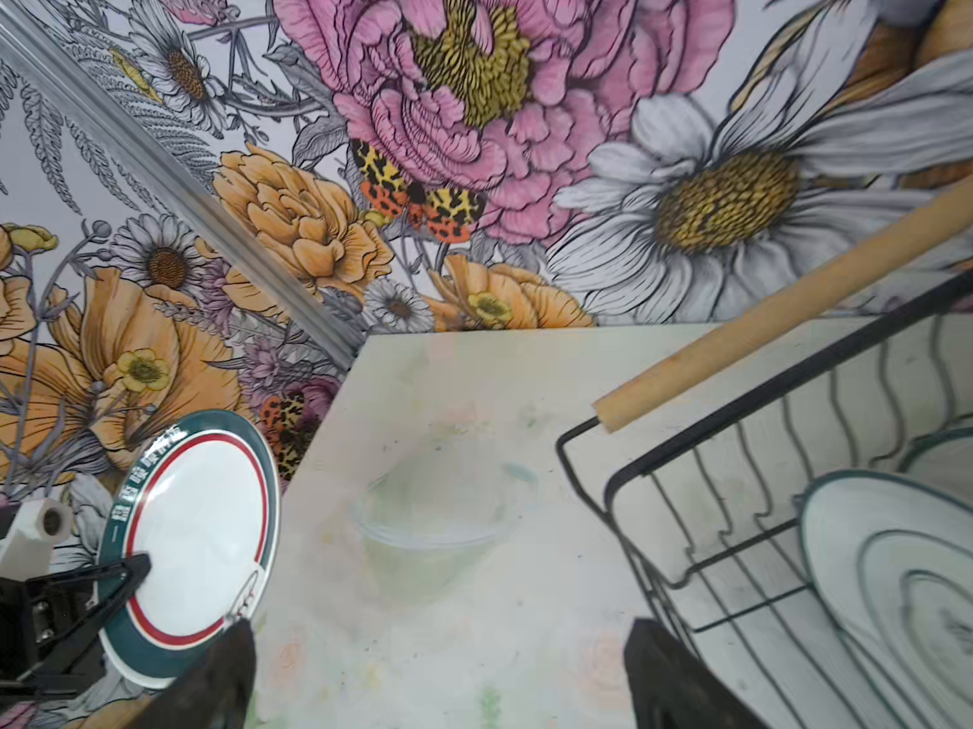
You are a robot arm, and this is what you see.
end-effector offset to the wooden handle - 19.1 cm right / 4.6 cm up / 14.3 cm forward
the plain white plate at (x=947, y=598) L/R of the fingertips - right
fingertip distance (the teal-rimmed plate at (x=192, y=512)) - 32.0 cm
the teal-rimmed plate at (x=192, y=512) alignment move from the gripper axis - 19.4 cm left / 14.4 cm down
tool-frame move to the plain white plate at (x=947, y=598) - 24.4 cm right / 8.6 cm down / 8.1 cm forward
